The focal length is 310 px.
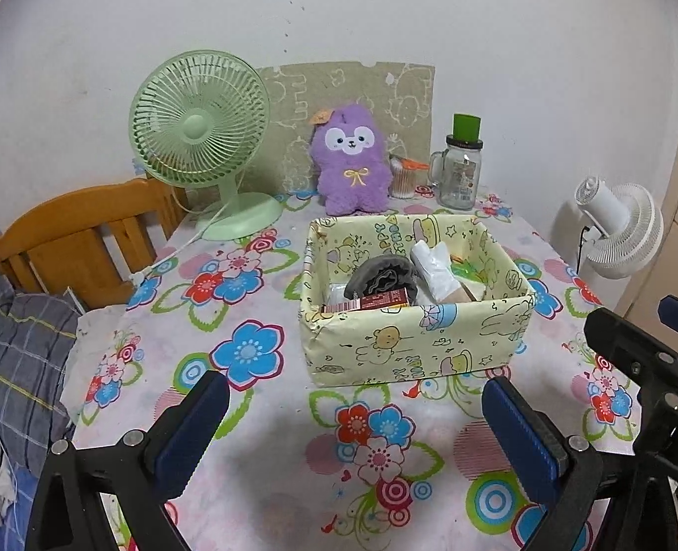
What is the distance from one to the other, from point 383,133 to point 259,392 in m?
0.554

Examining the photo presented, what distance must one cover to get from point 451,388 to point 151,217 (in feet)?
2.386

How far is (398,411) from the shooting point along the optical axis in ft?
0.820

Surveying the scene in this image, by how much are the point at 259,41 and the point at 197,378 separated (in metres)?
0.591

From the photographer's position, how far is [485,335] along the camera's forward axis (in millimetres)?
234

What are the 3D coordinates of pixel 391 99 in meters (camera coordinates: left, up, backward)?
(-0.104, 0.366, -0.551)

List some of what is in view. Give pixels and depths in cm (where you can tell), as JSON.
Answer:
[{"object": "pale yellow cartoon-print box", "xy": [400, 342], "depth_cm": 22.3}, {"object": "dark grey rolled cloth", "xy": [382, 277], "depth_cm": 28.8}, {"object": "green desk fan", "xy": [201, 137], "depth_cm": 36.1}, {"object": "white glove", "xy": [432, 266], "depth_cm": 27.9}, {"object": "purple plush toy", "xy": [352, 163], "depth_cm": 51.6}, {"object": "wooden headboard", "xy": [83, 233]}]

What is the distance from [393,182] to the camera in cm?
59.6

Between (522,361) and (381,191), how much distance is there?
0.381 meters

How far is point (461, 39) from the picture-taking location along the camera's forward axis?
463 millimetres

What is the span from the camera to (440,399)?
25.5 cm

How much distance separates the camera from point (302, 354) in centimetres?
30.9

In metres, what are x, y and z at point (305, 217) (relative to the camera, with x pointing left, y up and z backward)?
(0.063, 0.107, -0.557)

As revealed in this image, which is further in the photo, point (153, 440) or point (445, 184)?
point (445, 184)

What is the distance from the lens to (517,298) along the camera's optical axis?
215 mm

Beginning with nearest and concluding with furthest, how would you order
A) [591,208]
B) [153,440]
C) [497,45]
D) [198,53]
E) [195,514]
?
[153,440] < [195,514] < [198,53] < [497,45] < [591,208]

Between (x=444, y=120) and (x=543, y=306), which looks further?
(x=444, y=120)

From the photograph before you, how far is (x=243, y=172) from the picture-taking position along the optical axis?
24.42 inches
